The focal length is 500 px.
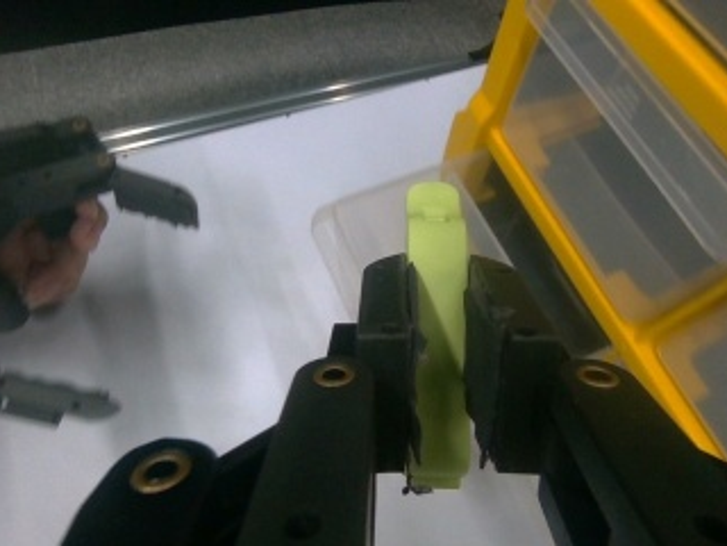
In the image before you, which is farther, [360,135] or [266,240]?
[360,135]

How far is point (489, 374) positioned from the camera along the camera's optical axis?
7.6cm

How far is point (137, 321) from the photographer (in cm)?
32.0

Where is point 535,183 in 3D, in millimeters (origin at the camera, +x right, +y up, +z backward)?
(80, 42, -226)

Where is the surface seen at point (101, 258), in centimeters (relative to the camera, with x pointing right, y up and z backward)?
(-17.6, 1.0, -33.9)

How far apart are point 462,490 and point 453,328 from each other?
22.3 cm

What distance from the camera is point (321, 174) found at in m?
0.37

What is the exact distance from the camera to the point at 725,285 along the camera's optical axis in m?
0.15

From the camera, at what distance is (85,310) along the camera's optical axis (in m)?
0.32

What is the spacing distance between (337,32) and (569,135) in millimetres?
1112

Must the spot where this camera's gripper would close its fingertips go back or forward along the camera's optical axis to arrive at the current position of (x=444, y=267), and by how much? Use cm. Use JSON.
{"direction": "back", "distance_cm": 1.9}

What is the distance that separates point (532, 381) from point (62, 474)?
0.30 m

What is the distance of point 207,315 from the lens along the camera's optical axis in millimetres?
323

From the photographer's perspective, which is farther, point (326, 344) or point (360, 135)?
point (360, 135)

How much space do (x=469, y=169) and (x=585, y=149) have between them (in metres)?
0.08

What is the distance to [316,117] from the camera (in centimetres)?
39.7

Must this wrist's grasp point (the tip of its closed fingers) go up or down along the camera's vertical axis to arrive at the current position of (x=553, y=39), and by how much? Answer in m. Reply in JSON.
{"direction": "up", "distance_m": 0.091}

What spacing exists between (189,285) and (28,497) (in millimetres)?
143

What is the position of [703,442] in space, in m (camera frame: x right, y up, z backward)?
(0.127, -0.063, -0.177)

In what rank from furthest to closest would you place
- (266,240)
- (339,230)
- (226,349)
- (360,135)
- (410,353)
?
(360,135) → (266,240) → (226,349) → (339,230) → (410,353)

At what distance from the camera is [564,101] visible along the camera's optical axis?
0.625ft

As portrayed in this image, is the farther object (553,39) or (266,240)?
(266,240)

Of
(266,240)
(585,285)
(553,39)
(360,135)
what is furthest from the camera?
(360,135)

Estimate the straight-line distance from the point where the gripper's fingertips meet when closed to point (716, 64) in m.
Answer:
0.11

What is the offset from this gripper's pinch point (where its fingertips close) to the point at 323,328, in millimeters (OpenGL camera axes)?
(-40, -29, -208)

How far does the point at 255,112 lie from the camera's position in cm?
39.9

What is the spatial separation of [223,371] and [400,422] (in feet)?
0.82
